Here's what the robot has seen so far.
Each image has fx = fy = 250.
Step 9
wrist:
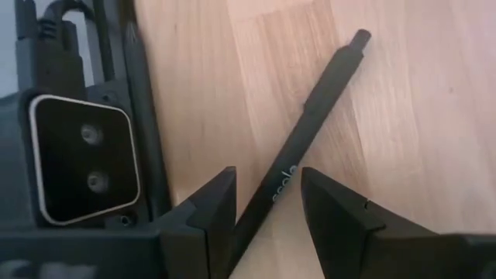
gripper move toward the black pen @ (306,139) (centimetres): right 1.4, up 1.7 and forward 0.5
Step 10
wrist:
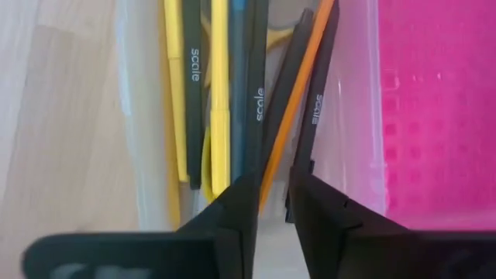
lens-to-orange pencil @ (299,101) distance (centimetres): 15.7
